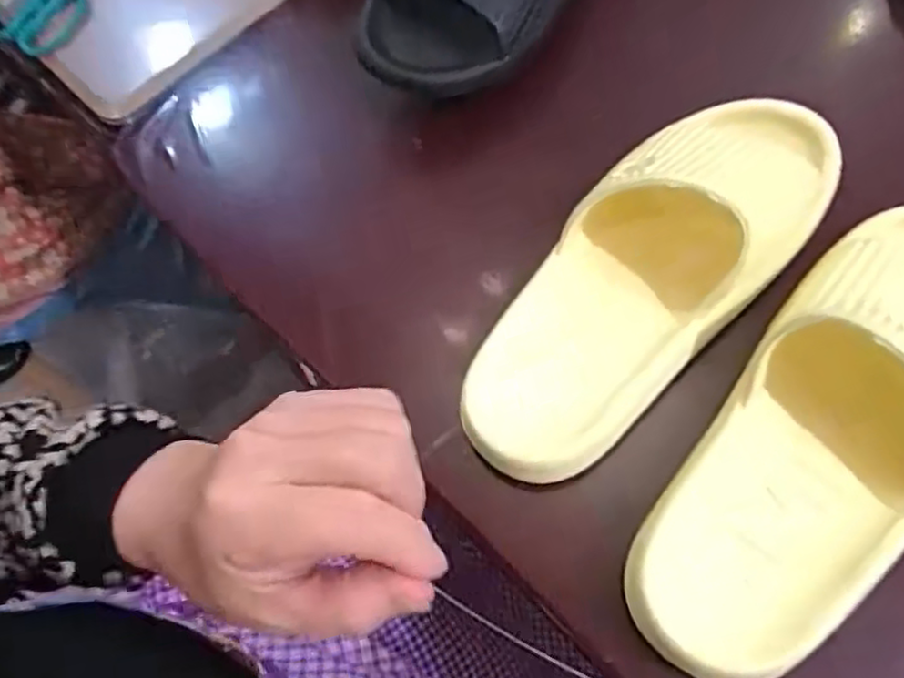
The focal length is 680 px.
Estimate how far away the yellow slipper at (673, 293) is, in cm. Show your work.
Edge pixels: (805, 108), (476, 452)
Real span across the view ≈ 25.6 cm
Apparent span = √((805 − 476)² + (452 − 108)²) = 476 px
Distance = focal length × real span / apparent span = 680 × 25.6 / 476 = 36.6 cm
